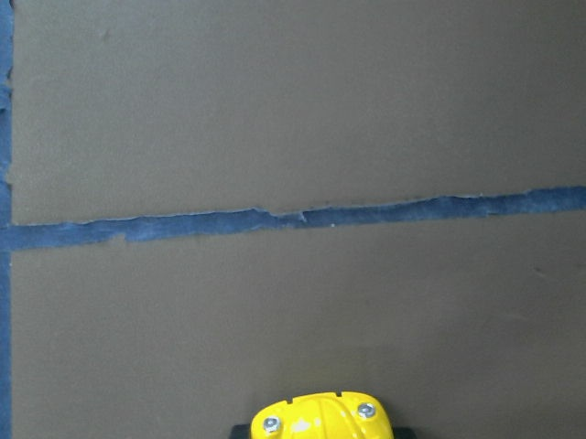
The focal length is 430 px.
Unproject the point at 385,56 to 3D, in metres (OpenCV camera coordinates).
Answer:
(0.037, -0.067, 0.173)

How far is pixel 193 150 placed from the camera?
165mm

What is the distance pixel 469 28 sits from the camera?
0.176 meters

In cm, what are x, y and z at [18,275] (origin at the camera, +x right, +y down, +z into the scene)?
(-10.1, 2.0, 15.6)

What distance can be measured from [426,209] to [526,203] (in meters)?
0.040

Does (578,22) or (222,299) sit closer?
(222,299)

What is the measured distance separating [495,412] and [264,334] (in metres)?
0.089

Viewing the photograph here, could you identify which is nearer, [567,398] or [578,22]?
[567,398]

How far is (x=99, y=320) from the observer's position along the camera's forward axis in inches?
6.10

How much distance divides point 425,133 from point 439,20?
5.0cm

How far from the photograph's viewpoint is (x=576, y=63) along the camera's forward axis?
0.574 ft

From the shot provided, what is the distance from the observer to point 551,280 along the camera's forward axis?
0.162 meters

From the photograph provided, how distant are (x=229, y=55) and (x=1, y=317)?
131 mm

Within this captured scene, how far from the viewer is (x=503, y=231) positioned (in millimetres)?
164

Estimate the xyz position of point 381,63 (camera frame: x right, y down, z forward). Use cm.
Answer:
(3.6, -6.4, 17.2)

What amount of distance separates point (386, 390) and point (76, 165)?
0.470 ft

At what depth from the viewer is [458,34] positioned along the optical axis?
0.175 m

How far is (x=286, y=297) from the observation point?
0.518 feet

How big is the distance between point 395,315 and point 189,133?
0.344 feet

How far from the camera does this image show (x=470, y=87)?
17.2cm
